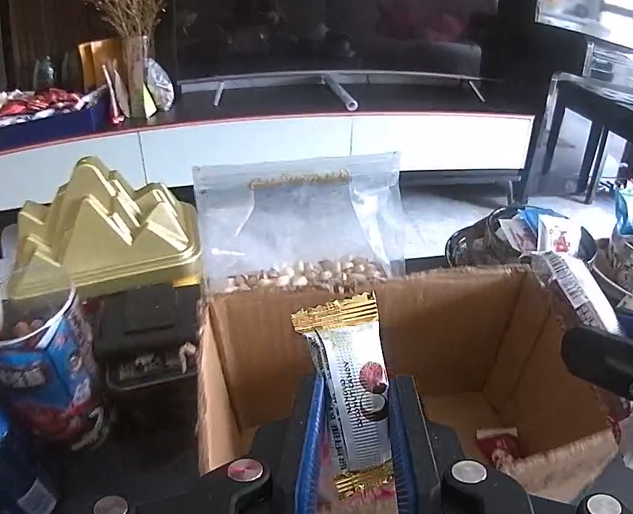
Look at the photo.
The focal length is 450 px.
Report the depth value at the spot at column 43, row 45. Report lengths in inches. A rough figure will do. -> roughly 51 in
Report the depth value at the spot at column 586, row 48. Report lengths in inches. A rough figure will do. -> roughly 44 in
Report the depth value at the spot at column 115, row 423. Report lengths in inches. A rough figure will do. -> roughly 14 in
